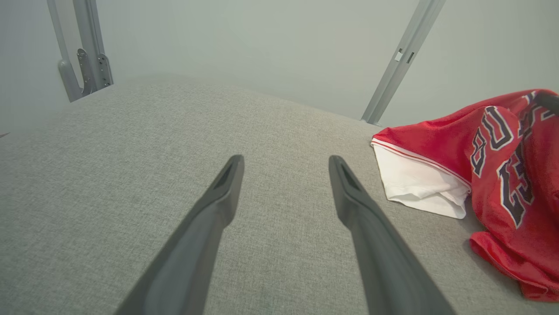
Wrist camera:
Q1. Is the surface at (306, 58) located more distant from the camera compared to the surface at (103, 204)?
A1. Yep.

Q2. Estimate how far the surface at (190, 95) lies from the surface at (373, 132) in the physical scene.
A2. 335 millimetres.

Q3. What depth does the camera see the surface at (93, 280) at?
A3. 136 millimetres.

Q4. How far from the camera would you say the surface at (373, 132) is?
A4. 402 millimetres.

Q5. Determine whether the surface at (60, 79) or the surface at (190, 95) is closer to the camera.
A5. The surface at (190, 95).

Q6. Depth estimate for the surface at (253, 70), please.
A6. 696 millimetres.

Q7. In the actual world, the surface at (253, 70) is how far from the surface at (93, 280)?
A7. 662 millimetres.

